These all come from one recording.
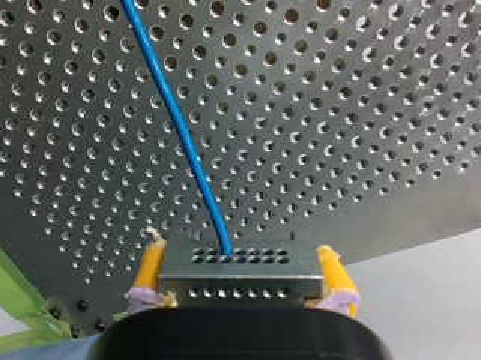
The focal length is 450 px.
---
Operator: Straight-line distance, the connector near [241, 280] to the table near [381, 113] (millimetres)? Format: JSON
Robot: {"estimate_mm": 240}
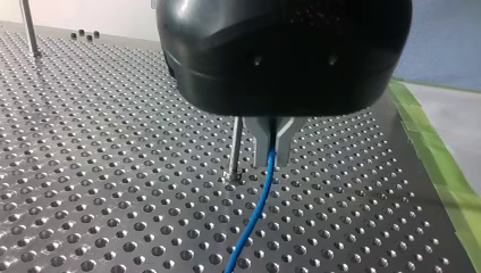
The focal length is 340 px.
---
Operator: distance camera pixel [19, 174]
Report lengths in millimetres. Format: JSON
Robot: {"estimate_mm": 297}
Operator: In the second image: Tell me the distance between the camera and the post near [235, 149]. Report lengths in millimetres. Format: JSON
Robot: {"estimate_mm": 305}
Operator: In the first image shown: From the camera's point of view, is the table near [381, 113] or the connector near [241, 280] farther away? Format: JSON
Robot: {"estimate": "table"}
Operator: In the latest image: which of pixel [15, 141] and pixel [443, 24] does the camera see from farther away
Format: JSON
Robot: {"estimate": "pixel [443, 24]"}
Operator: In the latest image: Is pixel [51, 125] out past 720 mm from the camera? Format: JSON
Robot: {"estimate": false}
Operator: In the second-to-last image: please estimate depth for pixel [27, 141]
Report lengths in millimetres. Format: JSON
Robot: {"estimate_mm": 320}
